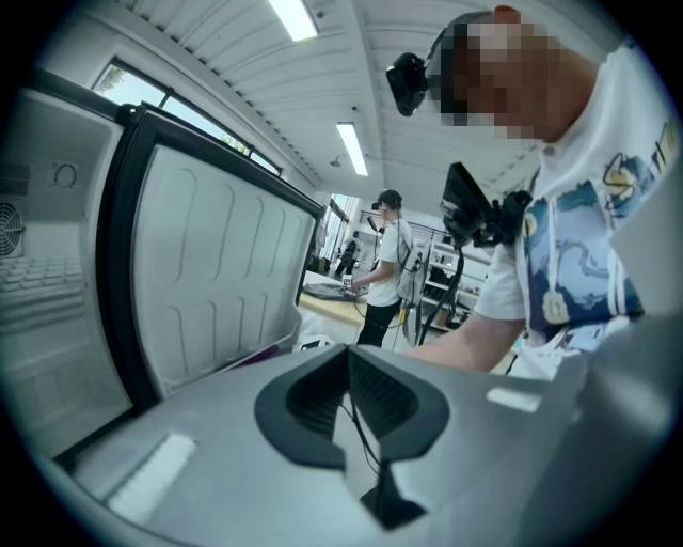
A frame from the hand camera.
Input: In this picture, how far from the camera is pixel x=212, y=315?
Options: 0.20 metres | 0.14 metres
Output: 0.20 metres
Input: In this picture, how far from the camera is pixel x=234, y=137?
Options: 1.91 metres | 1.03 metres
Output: 1.91 metres
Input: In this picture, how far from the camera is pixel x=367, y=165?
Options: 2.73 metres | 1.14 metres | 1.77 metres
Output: 2.73 metres
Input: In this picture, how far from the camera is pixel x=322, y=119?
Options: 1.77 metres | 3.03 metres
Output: 1.77 metres
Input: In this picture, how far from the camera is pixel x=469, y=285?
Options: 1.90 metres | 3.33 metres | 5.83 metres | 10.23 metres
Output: 3.33 metres
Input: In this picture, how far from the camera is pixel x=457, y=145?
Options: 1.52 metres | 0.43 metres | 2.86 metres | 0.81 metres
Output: 1.52 metres
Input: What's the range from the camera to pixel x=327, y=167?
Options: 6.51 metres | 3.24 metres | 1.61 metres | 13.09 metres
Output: 3.24 metres
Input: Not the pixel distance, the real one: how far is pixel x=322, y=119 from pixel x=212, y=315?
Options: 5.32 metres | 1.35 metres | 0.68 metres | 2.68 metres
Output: 2.68 metres
